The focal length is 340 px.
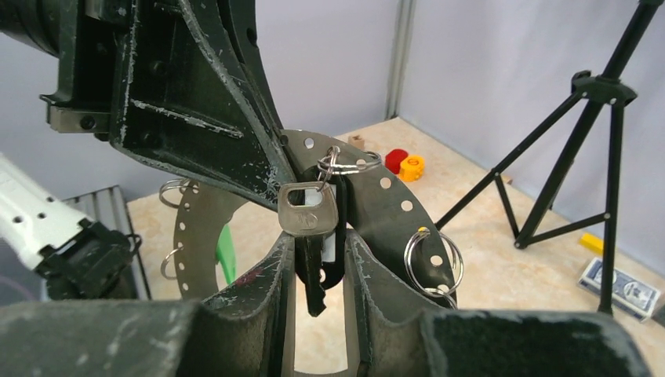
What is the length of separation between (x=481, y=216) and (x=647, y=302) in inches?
10.31

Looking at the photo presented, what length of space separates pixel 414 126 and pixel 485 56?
274mm

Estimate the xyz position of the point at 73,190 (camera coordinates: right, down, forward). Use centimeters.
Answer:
(-50.5, -0.1, 65.3)

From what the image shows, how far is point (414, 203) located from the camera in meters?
0.123

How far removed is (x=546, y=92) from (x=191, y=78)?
699 mm

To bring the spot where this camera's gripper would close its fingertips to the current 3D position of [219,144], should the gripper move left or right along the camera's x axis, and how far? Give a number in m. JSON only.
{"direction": "left", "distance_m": 0.043}

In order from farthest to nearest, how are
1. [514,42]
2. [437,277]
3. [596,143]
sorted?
[514,42]
[596,143]
[437,277]

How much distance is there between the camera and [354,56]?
83.8cm

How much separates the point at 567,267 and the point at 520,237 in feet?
0.281

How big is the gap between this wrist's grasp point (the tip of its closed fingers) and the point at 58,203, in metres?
0.381

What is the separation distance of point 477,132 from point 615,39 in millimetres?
303

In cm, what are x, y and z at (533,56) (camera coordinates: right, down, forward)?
(38.2, -25.4, 63.9)

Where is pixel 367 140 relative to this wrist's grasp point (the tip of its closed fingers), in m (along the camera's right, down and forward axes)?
(0.091, -0.148, 0.707)

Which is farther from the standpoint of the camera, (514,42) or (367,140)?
(367,140)

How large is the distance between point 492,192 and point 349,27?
0.489m

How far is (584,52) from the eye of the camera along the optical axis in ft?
1.872

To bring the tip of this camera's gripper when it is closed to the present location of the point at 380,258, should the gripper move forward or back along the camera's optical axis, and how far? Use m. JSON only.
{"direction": "back", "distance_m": 0.022}

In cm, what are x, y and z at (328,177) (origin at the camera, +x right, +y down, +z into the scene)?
(-0.1, -0.5, 12.9)

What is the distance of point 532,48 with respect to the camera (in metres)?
0.636

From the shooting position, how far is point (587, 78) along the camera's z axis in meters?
0.434

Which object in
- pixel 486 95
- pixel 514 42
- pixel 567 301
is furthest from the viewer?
pixel 486 95

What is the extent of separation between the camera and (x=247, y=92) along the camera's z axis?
0.430ft

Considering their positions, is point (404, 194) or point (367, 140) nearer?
point (404, 194)

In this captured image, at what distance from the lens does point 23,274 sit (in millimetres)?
518

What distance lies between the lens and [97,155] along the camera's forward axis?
25.37 inches

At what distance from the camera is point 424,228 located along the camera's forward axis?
0.402ft
